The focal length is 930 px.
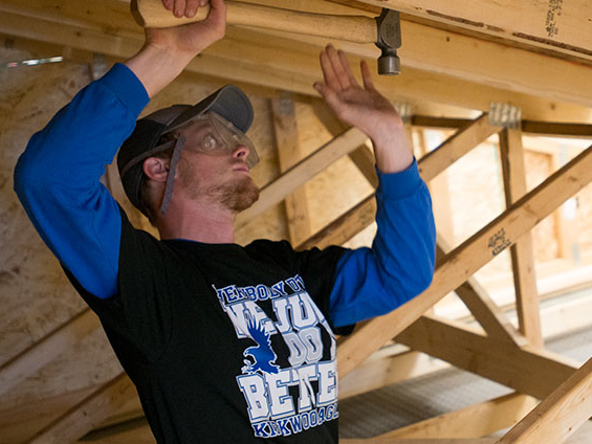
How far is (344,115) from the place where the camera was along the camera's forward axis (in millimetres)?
2043

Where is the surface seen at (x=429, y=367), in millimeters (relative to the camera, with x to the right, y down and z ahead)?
(674, 734, 4688)

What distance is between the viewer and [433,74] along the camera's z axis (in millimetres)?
3542

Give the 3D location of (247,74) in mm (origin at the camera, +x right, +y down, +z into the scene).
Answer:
(-205, -633, 4013)

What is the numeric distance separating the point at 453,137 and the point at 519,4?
1770mm

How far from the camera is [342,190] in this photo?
4981 mm

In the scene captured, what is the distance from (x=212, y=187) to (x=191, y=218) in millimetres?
81

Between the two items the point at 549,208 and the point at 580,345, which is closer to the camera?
the point at 549,208

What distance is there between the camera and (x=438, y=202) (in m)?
4.70

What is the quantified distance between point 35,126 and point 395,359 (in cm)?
203

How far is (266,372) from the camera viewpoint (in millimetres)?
1869

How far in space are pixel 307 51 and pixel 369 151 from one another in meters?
0.80

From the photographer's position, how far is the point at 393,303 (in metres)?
2.15

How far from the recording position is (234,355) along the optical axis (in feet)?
6.06

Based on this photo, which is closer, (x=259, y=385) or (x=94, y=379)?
(x=259, y=385)

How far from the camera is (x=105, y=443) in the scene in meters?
3.05

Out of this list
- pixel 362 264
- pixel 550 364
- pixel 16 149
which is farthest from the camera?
pixel 16 149

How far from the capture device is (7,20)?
11.8ft

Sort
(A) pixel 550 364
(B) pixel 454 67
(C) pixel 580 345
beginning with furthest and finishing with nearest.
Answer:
1. (C) pixel 580 345
2. (A) pixel 550 364
3. (B) pixel 454 67

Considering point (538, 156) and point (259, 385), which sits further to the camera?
point (538, 156)

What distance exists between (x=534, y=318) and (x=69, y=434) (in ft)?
6.19

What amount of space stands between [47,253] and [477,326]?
2.43 metres

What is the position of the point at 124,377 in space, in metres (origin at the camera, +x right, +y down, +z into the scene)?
(-0.49, 0.44, 2.71)
